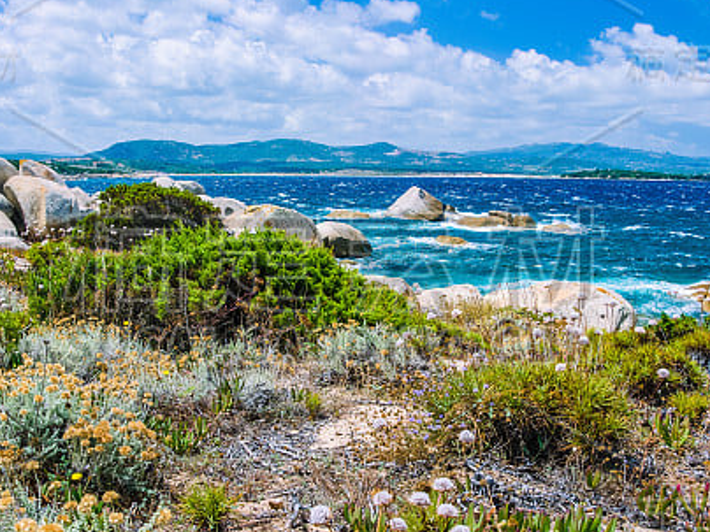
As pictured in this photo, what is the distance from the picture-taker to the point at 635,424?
473 centimetres

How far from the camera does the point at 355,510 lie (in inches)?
138

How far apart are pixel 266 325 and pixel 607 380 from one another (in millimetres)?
3864

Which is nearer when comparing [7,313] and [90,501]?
[90,501]

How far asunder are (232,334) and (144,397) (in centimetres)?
281

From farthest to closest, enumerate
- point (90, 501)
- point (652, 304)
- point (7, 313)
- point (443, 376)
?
1. point (652, 304)
2. point (7, 313)
3. point (443, 376)
4. point (90, 501)

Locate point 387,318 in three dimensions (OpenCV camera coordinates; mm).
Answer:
(372, 634, 7554)

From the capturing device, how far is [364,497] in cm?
365

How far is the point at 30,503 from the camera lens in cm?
280

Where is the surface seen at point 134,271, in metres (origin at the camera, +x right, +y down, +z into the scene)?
(-2.71, 0.07, 7.67)

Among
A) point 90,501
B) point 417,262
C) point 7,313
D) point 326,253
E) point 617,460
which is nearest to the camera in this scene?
point 90,501

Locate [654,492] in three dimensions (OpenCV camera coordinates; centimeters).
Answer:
(184, 141, 397)

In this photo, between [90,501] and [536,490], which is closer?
[90,501]

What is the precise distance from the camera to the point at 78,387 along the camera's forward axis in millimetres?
4056

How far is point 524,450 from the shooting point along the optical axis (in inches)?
174

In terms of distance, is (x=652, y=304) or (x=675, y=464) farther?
(x=652, y=304)

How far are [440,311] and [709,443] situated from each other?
5.32 m

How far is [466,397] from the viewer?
15.3ft

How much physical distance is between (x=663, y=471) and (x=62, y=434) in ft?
13.0

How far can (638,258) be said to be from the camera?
31853 millimetres

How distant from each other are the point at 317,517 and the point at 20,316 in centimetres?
537

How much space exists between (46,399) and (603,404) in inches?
145

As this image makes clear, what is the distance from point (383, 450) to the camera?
14.4ft
